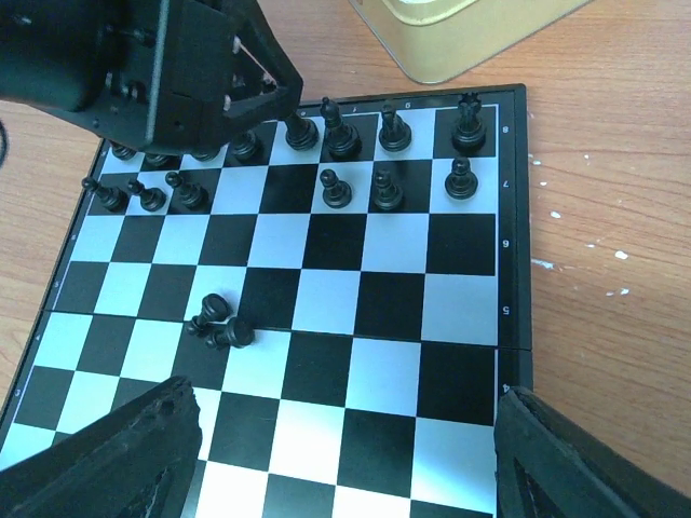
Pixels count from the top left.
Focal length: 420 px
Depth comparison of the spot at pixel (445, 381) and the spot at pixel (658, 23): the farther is the spot at pixel (658, 23).
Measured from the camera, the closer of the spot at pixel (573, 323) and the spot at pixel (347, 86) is the spot at pixel (573, 323).
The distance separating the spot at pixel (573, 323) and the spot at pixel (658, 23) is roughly 17.9cm.
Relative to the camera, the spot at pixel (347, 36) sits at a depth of 29.3cm.
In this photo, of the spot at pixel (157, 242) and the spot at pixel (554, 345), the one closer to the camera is the spot at pixel (554, 345).
